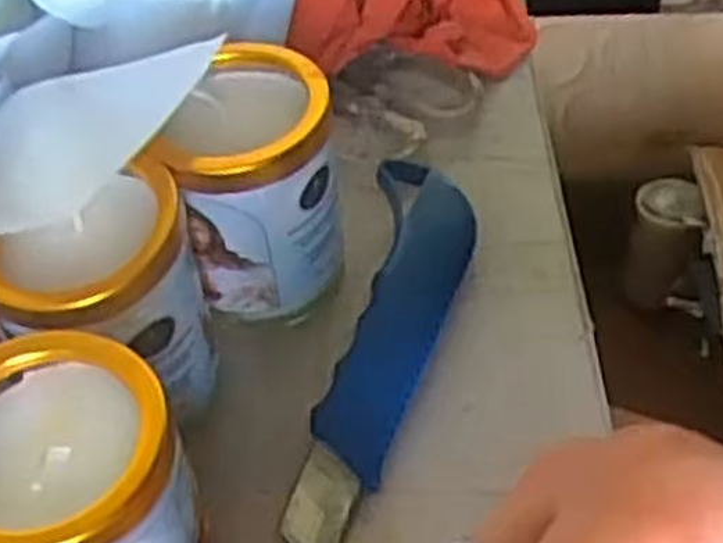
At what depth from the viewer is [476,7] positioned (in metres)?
0.47

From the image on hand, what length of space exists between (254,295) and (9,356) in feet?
0.33

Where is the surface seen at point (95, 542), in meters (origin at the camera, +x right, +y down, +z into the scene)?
(-0.059, 0.060, 0.229)

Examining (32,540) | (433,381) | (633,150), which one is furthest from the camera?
(633,150)

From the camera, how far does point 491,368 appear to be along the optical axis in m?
0.34

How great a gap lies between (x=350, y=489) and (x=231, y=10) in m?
0.20

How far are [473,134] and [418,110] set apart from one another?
24 millimetres

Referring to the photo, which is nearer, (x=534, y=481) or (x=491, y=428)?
(x=534, y=481)

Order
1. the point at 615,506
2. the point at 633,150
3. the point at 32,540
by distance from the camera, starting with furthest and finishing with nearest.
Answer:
the point at 633,150, the point at 32,540, the point at 615,506

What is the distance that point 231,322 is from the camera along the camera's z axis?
355 millimetres

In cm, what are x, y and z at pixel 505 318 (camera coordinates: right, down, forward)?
(4.9, 1.6, 35.9)

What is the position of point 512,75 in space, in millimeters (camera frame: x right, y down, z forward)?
(63, -82, 443)

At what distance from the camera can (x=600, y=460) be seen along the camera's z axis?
0.15 meters

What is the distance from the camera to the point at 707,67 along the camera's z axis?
103.8 centimetres

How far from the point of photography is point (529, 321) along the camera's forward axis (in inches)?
14.14

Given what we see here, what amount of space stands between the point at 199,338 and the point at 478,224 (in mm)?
120

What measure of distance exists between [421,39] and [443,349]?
151mm

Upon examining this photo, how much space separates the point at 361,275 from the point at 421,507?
0.328ft

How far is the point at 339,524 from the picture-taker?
0.999 ft

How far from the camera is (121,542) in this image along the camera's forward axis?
9.25 inches

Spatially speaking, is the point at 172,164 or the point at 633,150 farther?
the point at 633,150

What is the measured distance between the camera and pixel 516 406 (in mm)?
337

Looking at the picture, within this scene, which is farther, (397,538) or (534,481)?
(397,538)
